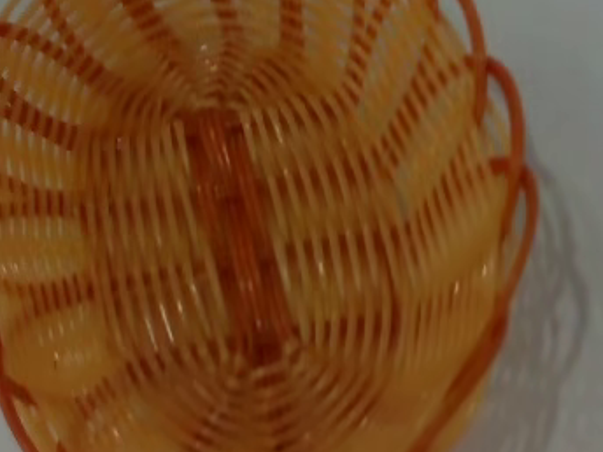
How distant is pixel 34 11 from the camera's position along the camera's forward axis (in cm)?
28.3

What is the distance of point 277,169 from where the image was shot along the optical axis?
0.281 meters

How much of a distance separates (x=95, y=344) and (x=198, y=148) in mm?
61

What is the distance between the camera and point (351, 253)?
0.269 meters

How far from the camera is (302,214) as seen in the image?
27.5 cm

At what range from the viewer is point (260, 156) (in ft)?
0.932

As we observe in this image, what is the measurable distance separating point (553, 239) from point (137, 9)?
0.432 ft

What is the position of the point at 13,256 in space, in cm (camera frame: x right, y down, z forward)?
(-7.1, 0.8, 25.8)

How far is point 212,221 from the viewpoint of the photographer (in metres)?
0.275

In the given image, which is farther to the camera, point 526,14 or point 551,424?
point 526,14

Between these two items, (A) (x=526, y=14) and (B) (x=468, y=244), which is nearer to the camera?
(B) (x=468, y=244)

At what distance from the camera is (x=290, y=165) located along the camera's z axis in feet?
0.925

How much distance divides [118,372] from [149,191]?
5.0 cm

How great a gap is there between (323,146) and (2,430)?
0.114 meters

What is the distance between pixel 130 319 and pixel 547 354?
10.8 centimetres

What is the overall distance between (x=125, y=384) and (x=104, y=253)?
3.6 centimetres

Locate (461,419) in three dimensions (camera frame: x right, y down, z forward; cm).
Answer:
(4.0, 4.9, 26.6)

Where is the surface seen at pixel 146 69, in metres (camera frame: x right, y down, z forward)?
(-0.043, -0.044, 0.298)

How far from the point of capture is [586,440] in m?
0.265

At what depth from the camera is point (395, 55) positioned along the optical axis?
0.284 m

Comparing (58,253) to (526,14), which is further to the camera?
(526,14)
